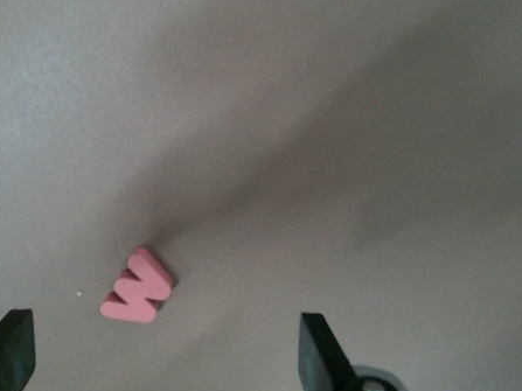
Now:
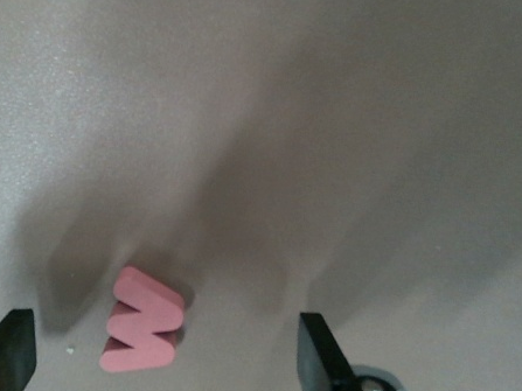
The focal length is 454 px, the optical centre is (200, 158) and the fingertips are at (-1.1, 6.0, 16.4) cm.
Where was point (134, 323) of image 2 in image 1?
[134, 288]
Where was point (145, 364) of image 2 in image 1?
[133, 318]
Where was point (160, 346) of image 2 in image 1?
[147, 308]
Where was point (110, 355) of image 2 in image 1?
[109, 305]
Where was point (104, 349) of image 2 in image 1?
[105, 299]
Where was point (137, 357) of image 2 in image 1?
[129, 312]
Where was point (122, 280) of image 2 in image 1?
[134, 256]
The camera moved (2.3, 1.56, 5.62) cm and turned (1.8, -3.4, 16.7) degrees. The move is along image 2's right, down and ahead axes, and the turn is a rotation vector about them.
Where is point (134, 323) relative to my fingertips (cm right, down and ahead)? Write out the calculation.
Same point in image 1: (134, 288)
Lens distortion: small
Without the rotation = (134, 288) rotated by (-1.8, 3.4, -16.7) degrees = (203, 313)
Shift in x = 203 - 134 = 69 px
Pixels from centre = 203 - 200 = 3 px
Depth = (focal length · move right - pixels from centre · move ahead) / shift = (454 · 2.3 - 3 · 5.62) / 69 = (1044.2 - 16.86) / 69 = 1027.34 / 69 = 14.9 cm
Right of the camera = (x - centre x) · depth / focal length = (134 - 200) · 14.9 / 454 = -2.2 cm
Down from the camera = (y - centre y) · depth / focal length = (323 - 158) · 14.9 / 454 = 5.4 cm
Offset = (right, down, depth) - fingertips = (-2.2, 5.4, 14.9) - (-1.1, 6.0, 16.4) = (-1.1, -0.6, -1.5) cm
Between the fingers? yes
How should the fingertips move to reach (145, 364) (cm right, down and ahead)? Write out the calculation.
Same point in image 1: (133, 318)
Lens distortion: small
Without the rotation = (133, 318) rotated by (-1.8, 3.4, -16.7) degrees = (210, 342)
Shift in x = 210 - 145 = 65 px
Pixels from centre = 210 - 200 = 10 px
Depth = (focal length · move right - pixels from centre · move ahead) / shift = (454 · 2.3 - 10 · 5.62) / 65 = (1044.2 - 56.2) / 65 = 988 / 65 = 15.2 cm
Right of the camera = (x - centre x) · depth / focal length = (145 - 200) · 15.2 / 454 = -1.8 cm
Down from the camera = (y - centre y) · depth / focal length = (364 - 158) · 15.2 / 454 = 6.9 cm
Offset = (right, down, depth) - fingertips = (-1.8, 6.9, 15.2) - (-1.1, 6.0, 16.4) = (-0.7, 0.9, -1.2) cm
Between the fingers? yes
